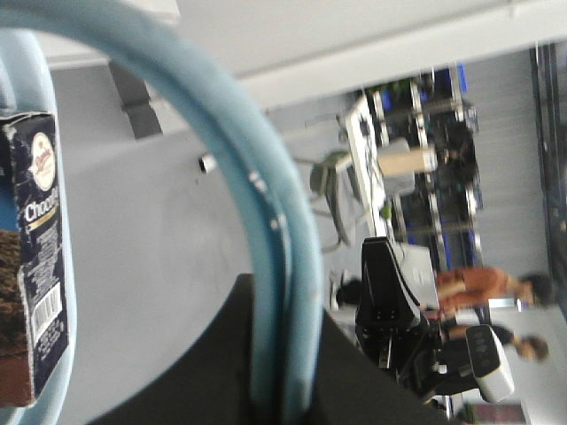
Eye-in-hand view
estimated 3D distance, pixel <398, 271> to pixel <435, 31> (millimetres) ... 991
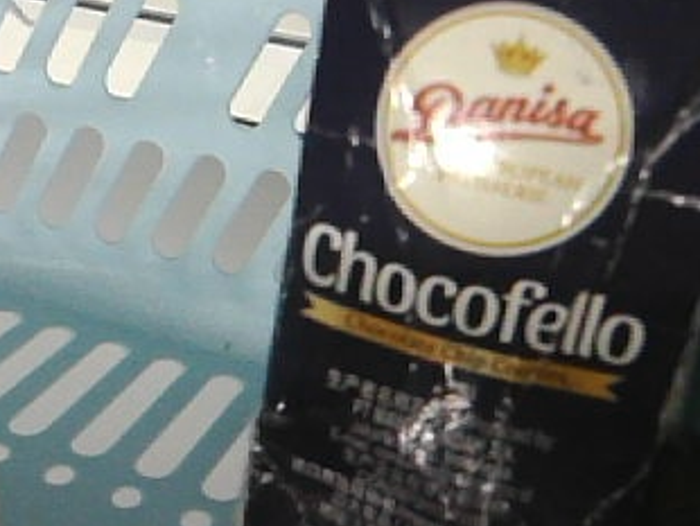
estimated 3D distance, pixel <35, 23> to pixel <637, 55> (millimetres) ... 221
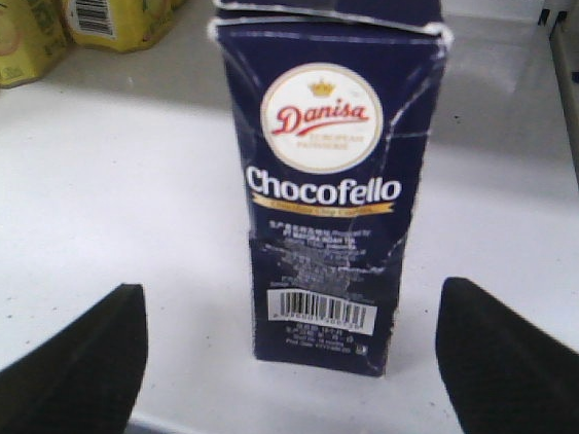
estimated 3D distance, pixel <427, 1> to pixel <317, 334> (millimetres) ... 100
